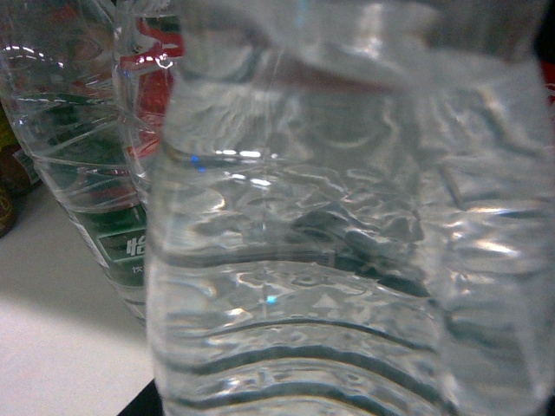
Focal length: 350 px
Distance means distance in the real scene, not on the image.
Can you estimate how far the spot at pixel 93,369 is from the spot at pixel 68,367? 0.017 meters
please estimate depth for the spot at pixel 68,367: 0.219 meters
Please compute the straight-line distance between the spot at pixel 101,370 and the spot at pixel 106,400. 0.020 meters
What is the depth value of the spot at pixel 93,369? 0.216 meters
